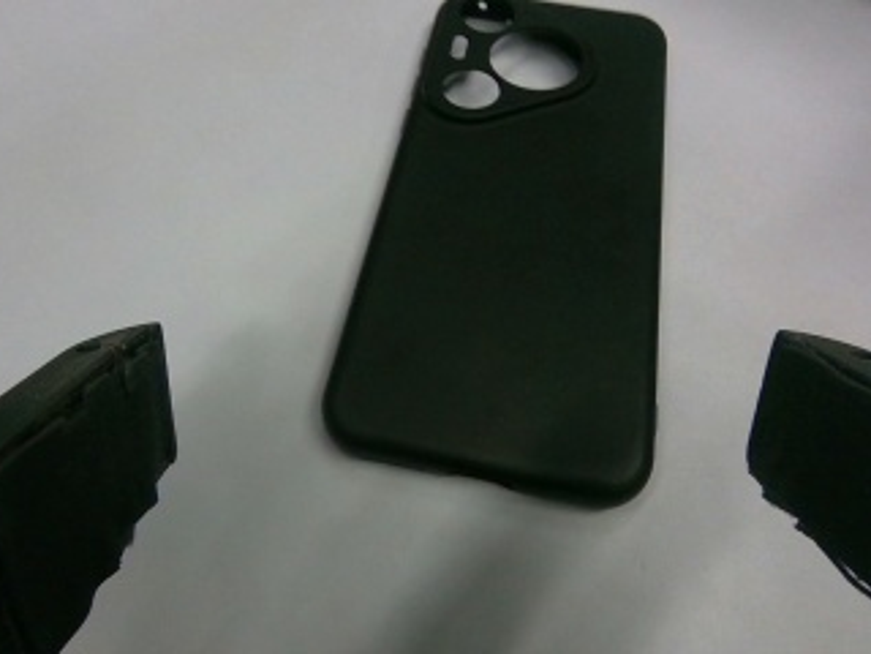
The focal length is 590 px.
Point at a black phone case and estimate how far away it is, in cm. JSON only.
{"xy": [491, 388], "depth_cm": 13.7}
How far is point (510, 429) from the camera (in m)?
0.133
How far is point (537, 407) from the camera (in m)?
0.136
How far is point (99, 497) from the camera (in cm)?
7.2
